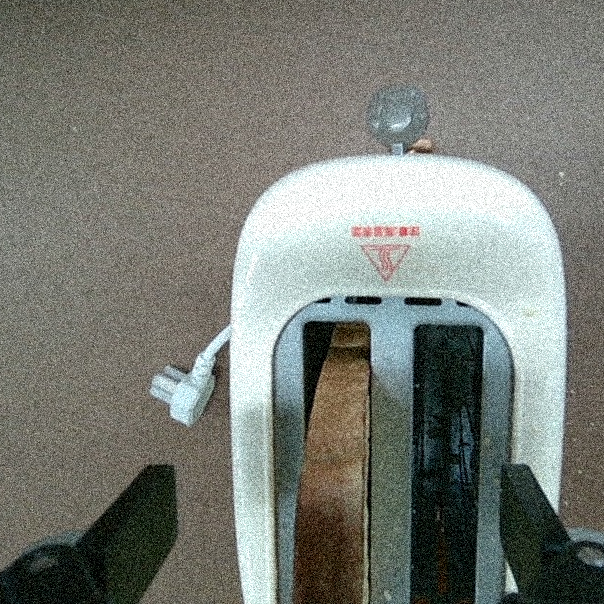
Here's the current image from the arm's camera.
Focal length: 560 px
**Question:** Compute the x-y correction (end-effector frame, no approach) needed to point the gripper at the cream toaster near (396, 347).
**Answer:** right 0.018 m / up 0.029 m

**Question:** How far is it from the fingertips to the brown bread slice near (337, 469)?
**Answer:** about 0.008 m

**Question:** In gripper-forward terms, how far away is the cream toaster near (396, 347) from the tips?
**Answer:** about 0.044 m

